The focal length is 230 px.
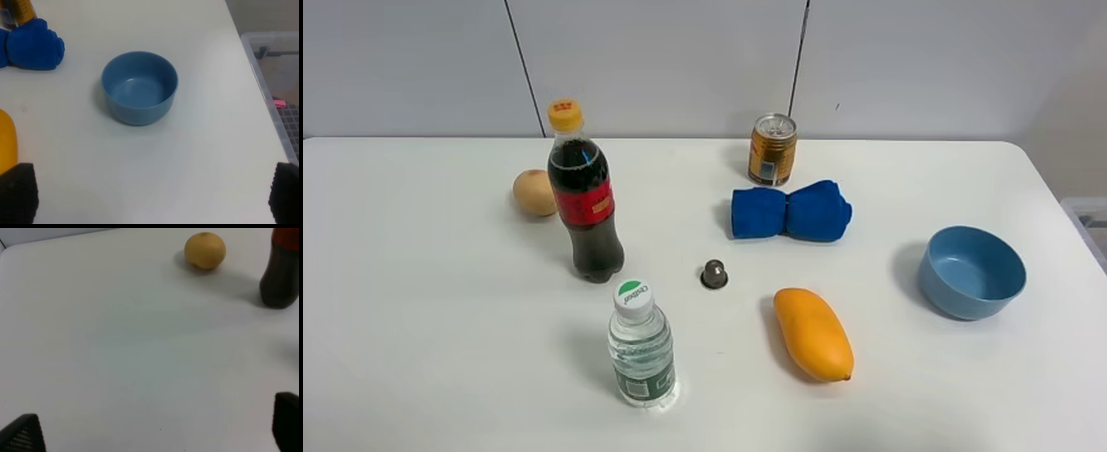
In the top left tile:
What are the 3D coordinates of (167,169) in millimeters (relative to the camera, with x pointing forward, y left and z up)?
(380, -28, -91)

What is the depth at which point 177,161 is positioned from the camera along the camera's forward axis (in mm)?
388

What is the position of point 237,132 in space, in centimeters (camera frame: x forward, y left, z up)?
(43.1, -16.0, -3.7)

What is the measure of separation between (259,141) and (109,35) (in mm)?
416

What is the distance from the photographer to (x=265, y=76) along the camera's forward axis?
0.675 m

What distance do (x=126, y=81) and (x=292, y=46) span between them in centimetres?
51.2

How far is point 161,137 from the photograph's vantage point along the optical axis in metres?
0.416

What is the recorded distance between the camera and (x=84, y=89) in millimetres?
478

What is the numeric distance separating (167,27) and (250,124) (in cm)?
33.7

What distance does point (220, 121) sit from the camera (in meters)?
0.445

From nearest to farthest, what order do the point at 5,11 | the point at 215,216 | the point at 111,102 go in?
the point at 215,216 < the point at 111,102 < the point at 5,11

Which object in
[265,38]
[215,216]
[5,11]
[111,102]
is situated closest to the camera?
[215,216]

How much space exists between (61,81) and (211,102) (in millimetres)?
312

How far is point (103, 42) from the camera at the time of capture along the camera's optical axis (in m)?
0.570

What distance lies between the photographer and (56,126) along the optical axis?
0.422m

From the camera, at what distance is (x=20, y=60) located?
1.565ft

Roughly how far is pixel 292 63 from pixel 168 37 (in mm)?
417

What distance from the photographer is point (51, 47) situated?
1.548 feet

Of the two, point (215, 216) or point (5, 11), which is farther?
point (5, 11)

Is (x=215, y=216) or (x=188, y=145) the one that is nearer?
(x=215, y=216)

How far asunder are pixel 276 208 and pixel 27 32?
506 mm

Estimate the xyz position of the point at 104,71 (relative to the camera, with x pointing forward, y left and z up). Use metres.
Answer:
(0.423, 0.081, 0.074)

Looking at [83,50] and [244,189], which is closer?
[244,189]
